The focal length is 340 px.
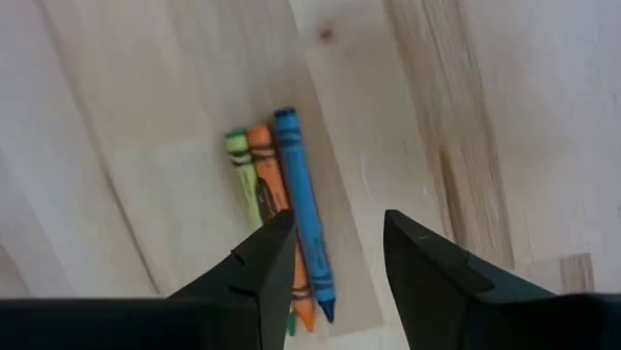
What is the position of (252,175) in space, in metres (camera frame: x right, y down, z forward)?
(-0.022, 0.000, 0.129)

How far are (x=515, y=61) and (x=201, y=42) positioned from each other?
4.46 inches

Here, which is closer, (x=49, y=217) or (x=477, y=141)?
(x=477, y=141)

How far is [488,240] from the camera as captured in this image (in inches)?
5.31

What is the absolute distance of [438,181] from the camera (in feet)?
0.429

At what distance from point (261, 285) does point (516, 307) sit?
41mm

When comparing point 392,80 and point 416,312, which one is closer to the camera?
point 416,312

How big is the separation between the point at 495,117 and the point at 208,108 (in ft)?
0.353

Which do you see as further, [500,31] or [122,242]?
[122,242]

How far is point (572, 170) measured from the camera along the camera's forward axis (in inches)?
4.93

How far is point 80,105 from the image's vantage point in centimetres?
13.5

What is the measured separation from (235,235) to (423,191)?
0.079 m

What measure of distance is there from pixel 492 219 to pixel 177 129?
0.424 ft

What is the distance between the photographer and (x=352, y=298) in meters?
0.147

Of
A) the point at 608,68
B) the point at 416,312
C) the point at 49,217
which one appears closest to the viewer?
the point at 416,312

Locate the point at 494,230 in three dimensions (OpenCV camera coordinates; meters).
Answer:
(0.073, 0.022, 0.134)

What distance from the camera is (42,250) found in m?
0.154

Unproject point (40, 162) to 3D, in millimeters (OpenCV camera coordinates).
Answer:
(-114, -5, 143)

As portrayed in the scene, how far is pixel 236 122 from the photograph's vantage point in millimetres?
131

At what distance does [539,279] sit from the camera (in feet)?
0.450

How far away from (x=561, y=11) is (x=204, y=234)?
156 mm

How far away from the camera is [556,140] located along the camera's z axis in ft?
0.404

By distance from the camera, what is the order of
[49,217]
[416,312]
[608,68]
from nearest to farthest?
[416,312] < [608,68] < [49,217]
